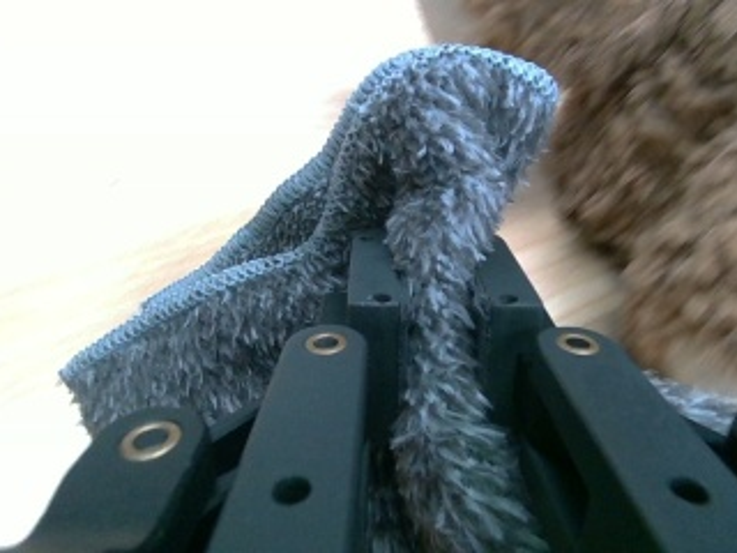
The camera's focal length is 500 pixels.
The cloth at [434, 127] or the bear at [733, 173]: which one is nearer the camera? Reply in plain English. Comparing the cloth at [434, 127] with the bear at [733, 173], the nearer to the camera is the cloth.
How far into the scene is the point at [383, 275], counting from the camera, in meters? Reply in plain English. The point at [383, 275] has a depth from the camera of 0.093 meters.
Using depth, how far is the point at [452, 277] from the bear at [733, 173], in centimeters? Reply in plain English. The actual distance between the point at [452, 277] and the bear at [733, 173] is close to 11.5 centimeters.
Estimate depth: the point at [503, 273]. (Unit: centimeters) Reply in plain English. The point at [503, 273] lies at roughly 9.3 centimeters from the camera.
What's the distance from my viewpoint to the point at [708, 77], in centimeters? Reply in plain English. In this image, the depth of the point at [708, 77] is roughly 15.5 centimeters.
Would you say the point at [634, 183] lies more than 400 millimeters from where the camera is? No.
